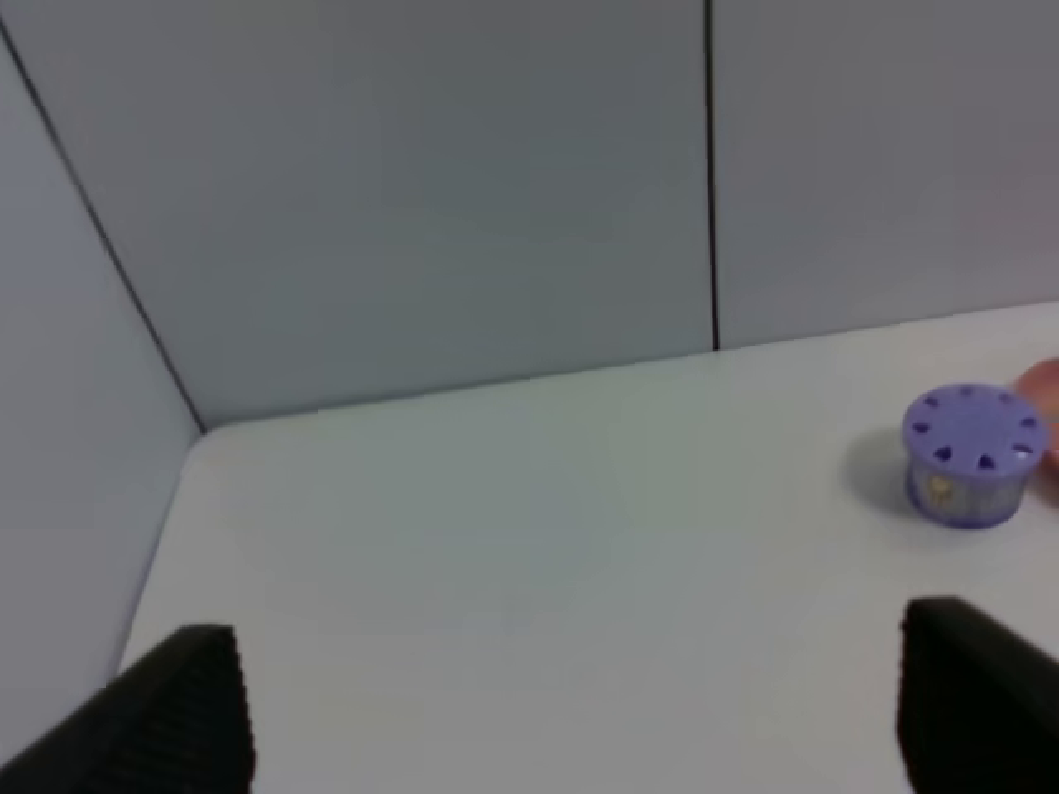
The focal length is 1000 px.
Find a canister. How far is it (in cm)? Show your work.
Pixel: (975, 455)
Edge pixels: (975, 384), (975, 528)
Apparent size = 528 - 384 = 144 px
Physical size ≈ 8.1 cm
Distance = focal length * physical size / apparent size = 1000 * 8.1 / 144 = 56.2 cm
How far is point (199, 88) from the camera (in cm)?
54.9
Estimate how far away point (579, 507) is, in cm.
58.9
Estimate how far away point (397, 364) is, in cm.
68.0
